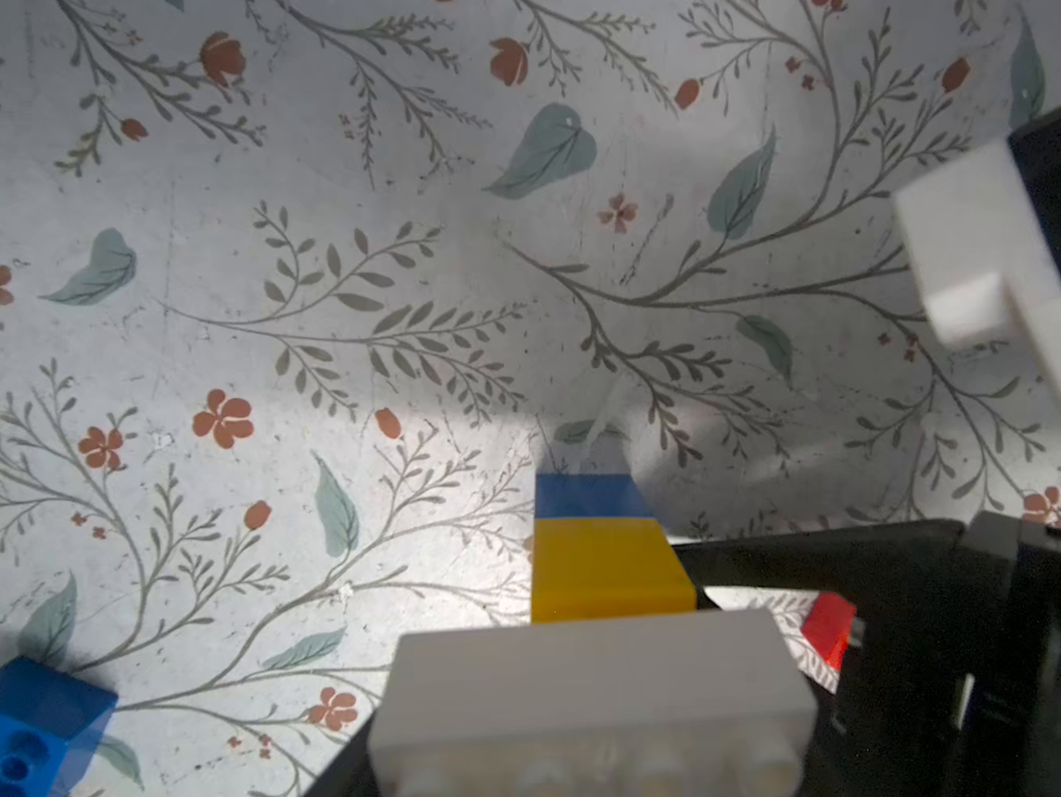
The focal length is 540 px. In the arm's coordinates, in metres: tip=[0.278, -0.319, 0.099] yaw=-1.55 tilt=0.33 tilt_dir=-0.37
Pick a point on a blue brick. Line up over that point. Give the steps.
Blue brick: pixel (21, 732)
Where the gripper would land: (591, 722)
Error right in the image ≈ -0.156 m
Error up in the image ≈ -0.042 m
Image right, in the arm's axes = (cos(yaw), sin(yaw)) = (cos(-1.55), sin(-1.55)) = (0.021, -1.000)
Image up, in the arm's axes = (-sin(yaw), cos(yaw)) = (1.000, 0.021)
Move = error right * image right + error up * image up = -0.156 * (0.021, -1.000) + (-0.042) * (1.000, 0.021) = (-0.045, 0.155) m
Goal = tip + move = (0.278, -0.319) + (-0.045, 0.155) = (0.233, -0.164) m
Distance to move = sqrt((-0.045)^2 + 0.155^2) = 0.161 m
Already lined up (within 0.02 m)? 0.161 >= 0.02, so no
